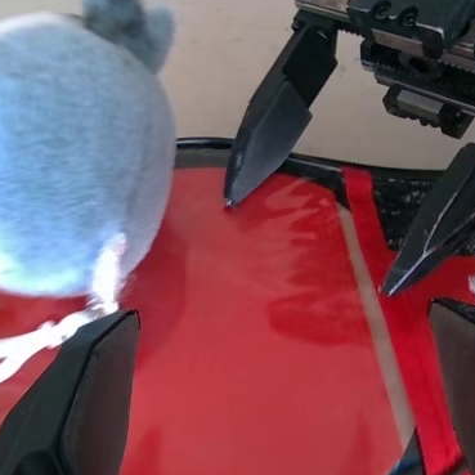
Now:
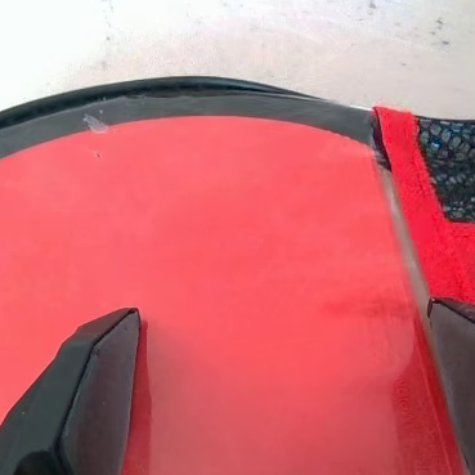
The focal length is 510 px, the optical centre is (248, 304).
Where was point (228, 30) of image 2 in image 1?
[233, 96]
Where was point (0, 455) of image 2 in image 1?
on the gripper
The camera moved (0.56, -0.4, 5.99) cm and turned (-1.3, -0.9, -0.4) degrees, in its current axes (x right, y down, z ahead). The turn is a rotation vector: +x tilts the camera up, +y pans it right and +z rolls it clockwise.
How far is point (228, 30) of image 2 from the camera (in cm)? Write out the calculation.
Same point in image 1: (233, 96)
Lens distortion: small
With the camera's turn undone = (233, 96) rotated by (1.3, 0.9, 0.4) degrees = (242, 82)
Parallax in y = 82 - 30 = 52 px
Pixels from centre = 82 - 304 = -222 px
Depth = (focal length * move down - pixels from centre * move ahead) / parallax = (510 * (-0.4) - (-222) * 5.99) / 52 = (-204 - (-1329.78)) / 52 = 1125.78 / 52 = 21.6 cm
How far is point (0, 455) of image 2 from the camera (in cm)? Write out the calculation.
Same point in image 1: it moves with the camera, so can't triangulate
Estimated depth: about 7.4 cm
